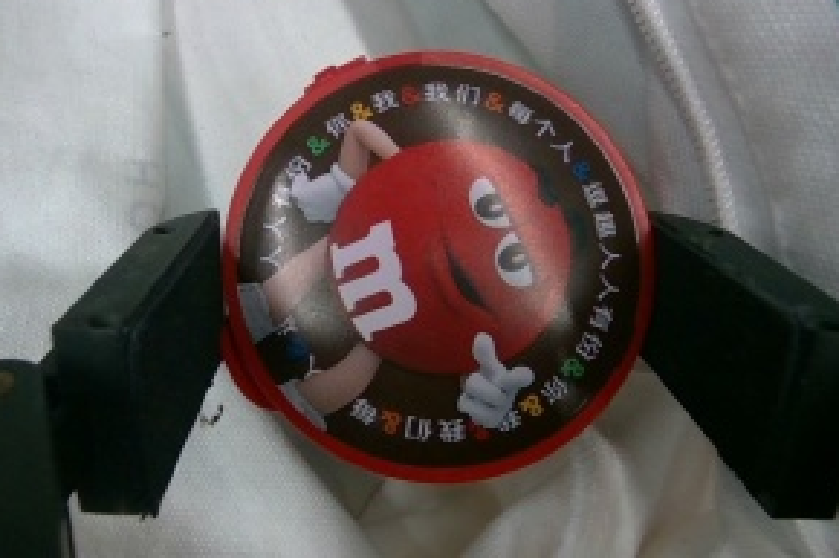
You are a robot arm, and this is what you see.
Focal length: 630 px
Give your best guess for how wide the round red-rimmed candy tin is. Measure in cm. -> approximately 6cm
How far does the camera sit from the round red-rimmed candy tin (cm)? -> approximately 9cm
